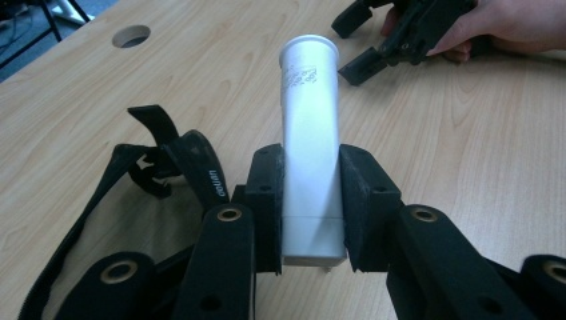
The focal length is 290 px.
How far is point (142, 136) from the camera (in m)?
0.27
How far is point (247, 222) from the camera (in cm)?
7.1
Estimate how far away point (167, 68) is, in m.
0.33
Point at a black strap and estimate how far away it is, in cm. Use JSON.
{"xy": [190, 167], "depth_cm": 16.4}
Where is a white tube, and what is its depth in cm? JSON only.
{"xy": [310, 144], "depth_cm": 10.6}
